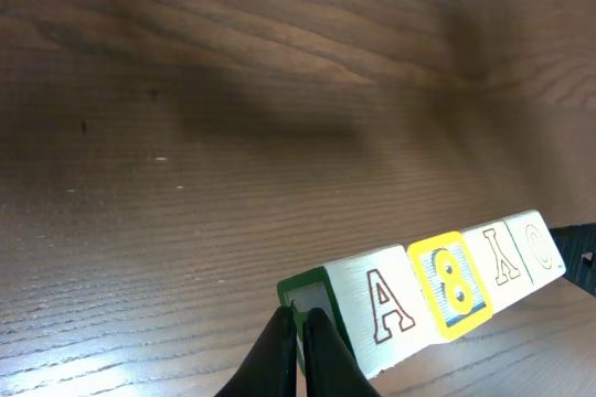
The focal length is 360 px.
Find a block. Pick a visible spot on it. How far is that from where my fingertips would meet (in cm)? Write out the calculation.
Where the fingertips would meet: at (297, 326), depth ≈ 9.5 cm
Block: at (509, 282), depth ≈ 12.4 cm
Forward = object depth - fingertip depth = 12.4 - 9.5 = 2.9 cm
Right of the fingertips ≈ 7.3 cm
Down from the fingertips ≈ -0.5 cm
Total distance = √(forward² + right² + down²) = √(2.9² + 7.3² + (-0.5)²) = 7.9 cm
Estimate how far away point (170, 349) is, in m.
0.192
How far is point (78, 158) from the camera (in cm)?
17.1
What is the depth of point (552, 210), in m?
0.417
